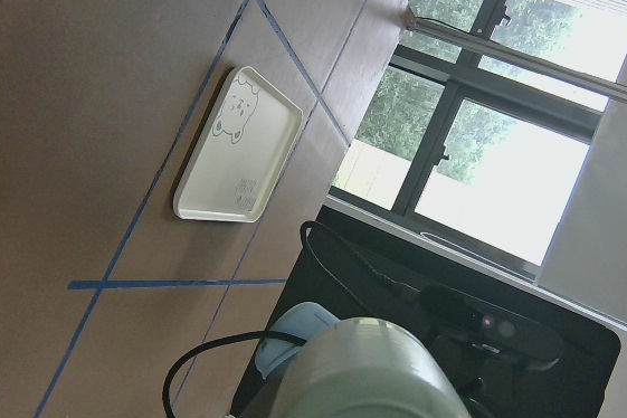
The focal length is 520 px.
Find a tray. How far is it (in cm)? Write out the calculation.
Position in the image: (250, 130)
Edges: (210, 220), (271, 85)
Apparent size = sqrt((271 - 210)^2 + (220 - 85)^2) = 148 px
Real size ≈ 22.3 cm
Distance = focal length * real size / apparent size = 520 * 22.3 / 148 = 78.4 cm
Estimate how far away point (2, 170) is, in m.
0.41
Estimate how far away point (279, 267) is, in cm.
125.2
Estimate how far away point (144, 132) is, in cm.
55.7
